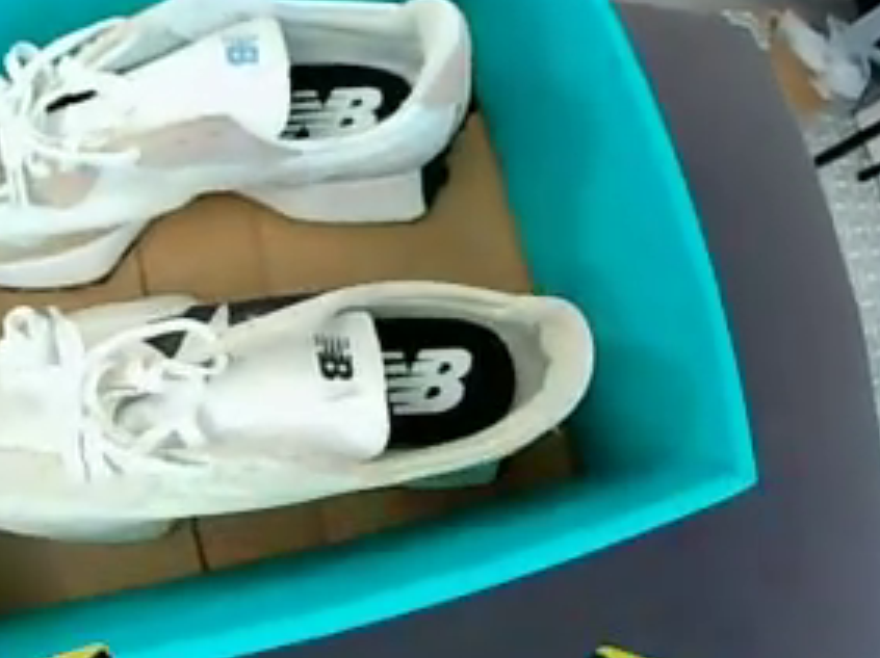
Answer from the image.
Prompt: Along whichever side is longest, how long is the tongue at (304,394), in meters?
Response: My estimate is 0.063 m.

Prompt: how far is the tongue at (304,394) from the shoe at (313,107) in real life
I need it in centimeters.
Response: 15.9 cm

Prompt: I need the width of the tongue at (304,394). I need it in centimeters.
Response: 4.1 cm

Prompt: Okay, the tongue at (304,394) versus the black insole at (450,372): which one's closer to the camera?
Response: The tongue.

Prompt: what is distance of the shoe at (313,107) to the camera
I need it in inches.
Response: Around 11.6 in.

